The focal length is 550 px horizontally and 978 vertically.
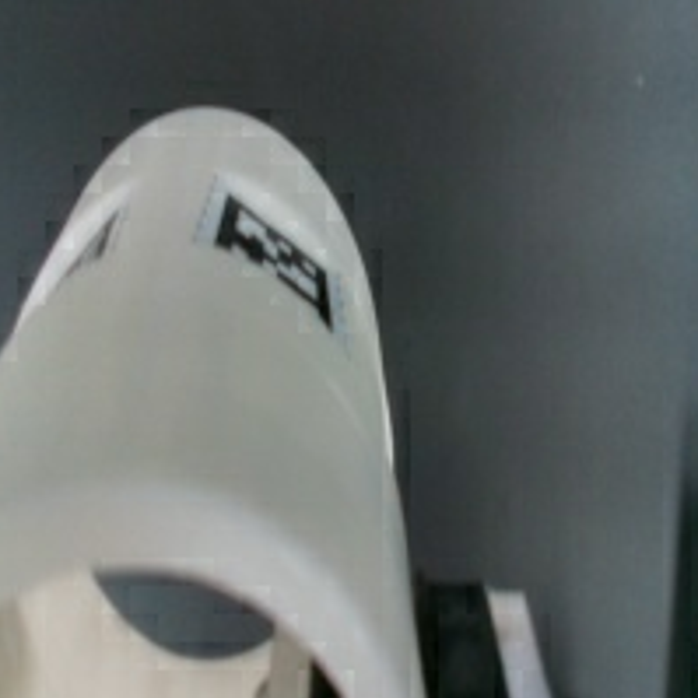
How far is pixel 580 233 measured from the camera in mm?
203

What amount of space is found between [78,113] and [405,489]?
14.3 cm

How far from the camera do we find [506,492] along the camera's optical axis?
216mm

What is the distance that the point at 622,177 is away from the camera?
0.20m

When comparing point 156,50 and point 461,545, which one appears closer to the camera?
point 156,50

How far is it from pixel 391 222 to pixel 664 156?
3.93 inches

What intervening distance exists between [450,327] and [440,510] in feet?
0.14

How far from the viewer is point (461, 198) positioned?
0.20 metres

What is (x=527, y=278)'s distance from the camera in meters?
0.20

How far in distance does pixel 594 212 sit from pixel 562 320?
25 mm

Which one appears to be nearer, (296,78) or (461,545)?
(296,78)

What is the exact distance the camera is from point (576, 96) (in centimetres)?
19.7

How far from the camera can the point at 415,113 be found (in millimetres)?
198

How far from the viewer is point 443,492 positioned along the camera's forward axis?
0.22 metres

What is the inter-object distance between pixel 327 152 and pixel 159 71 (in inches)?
2.42

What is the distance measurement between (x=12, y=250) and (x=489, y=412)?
7.12 inches

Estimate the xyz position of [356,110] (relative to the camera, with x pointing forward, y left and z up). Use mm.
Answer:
(198, -3, 48)

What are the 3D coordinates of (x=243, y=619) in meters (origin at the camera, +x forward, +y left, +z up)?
(0.224, 0.042, -0.061)

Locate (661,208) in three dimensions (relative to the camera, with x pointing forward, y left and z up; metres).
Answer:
(0.201, -0.114, 0.029)

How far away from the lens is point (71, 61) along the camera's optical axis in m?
0.20
